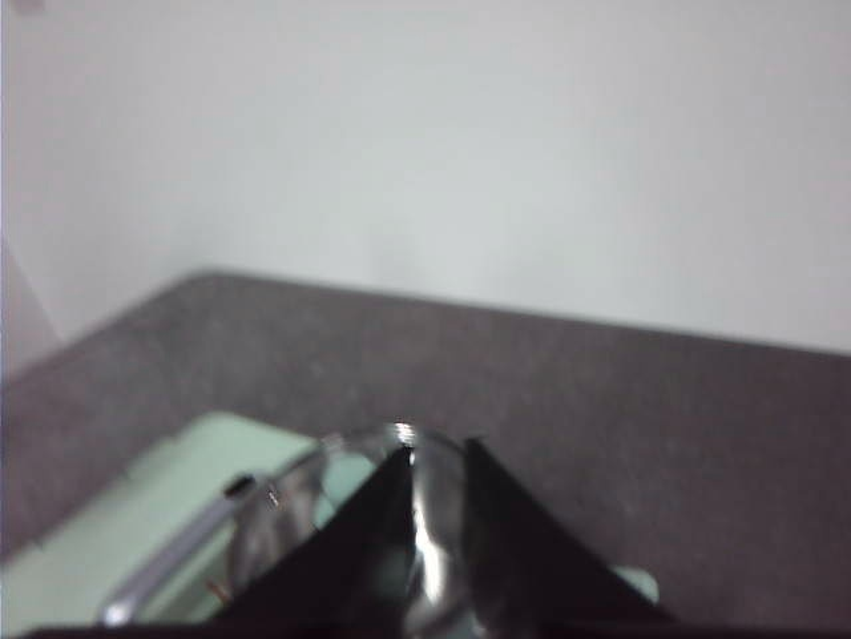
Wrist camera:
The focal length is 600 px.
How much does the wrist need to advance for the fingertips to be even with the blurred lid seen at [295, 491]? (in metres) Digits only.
0.224
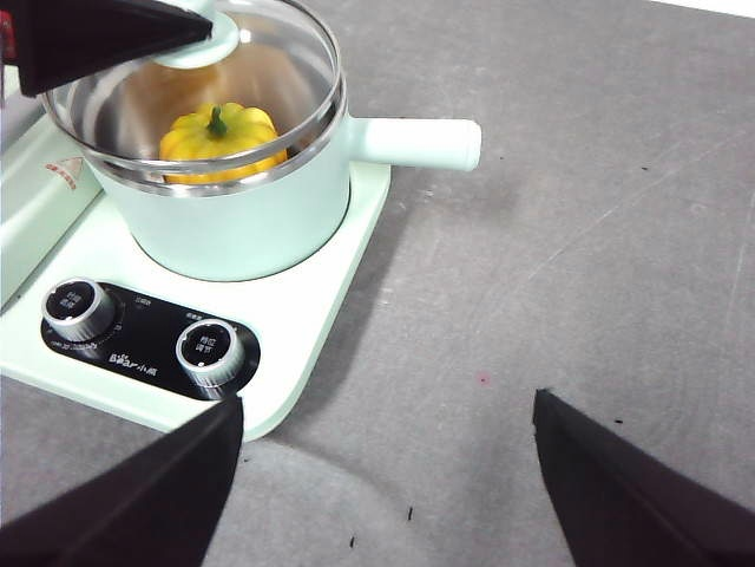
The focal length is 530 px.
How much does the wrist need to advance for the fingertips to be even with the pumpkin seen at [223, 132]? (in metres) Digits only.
0.245
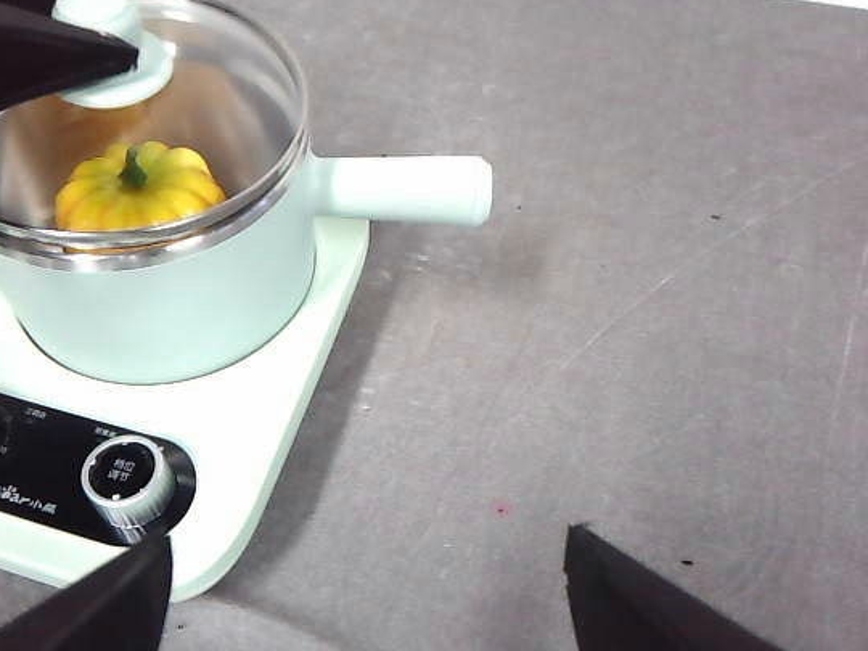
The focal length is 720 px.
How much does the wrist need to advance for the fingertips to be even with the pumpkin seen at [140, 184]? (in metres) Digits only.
0.243
